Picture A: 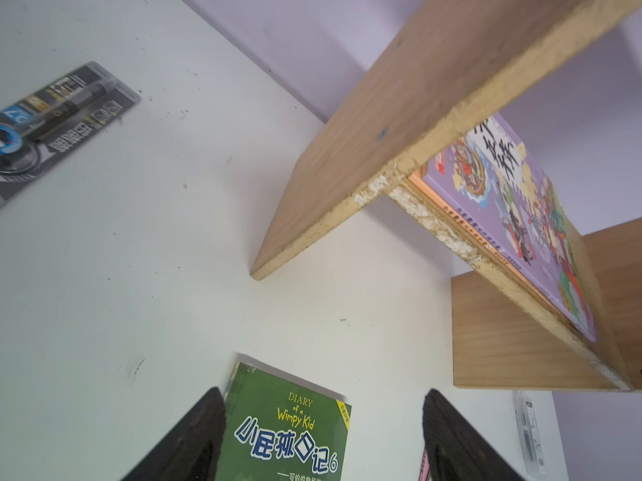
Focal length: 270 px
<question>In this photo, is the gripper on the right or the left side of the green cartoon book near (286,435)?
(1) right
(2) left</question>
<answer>1</answer>
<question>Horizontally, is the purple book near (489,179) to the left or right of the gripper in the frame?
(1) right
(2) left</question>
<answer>1</answer>
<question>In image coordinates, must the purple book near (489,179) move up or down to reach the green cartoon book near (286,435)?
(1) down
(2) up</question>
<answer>1</answer>
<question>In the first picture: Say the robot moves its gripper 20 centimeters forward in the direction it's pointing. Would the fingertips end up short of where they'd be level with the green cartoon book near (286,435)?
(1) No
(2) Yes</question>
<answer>1</answer>
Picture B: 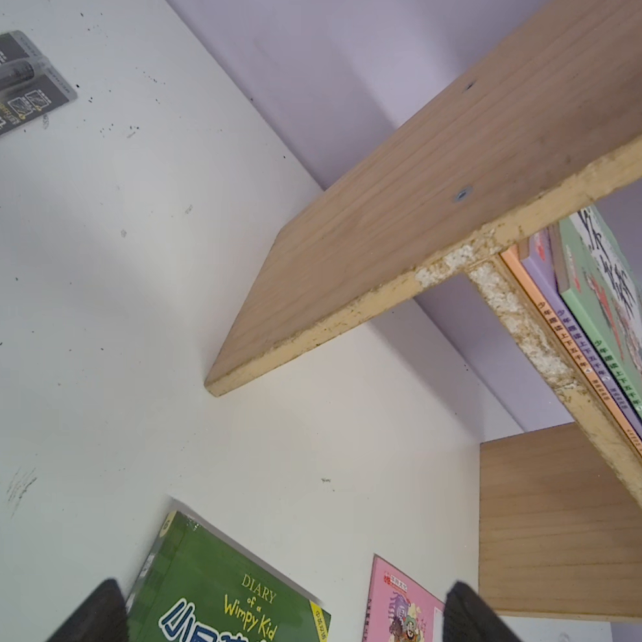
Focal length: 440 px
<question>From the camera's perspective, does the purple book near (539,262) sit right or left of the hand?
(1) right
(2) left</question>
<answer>1</answer>
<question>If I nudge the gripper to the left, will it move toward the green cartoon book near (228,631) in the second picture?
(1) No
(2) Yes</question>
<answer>2</answer>
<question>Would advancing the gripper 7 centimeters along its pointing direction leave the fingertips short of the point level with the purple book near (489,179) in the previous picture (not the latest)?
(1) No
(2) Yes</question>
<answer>2</answer>
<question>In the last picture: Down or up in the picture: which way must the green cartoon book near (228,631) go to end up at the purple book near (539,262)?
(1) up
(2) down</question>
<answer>1</answer>
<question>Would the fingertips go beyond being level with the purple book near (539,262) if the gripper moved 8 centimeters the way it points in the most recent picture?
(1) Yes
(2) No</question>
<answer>2</answer>
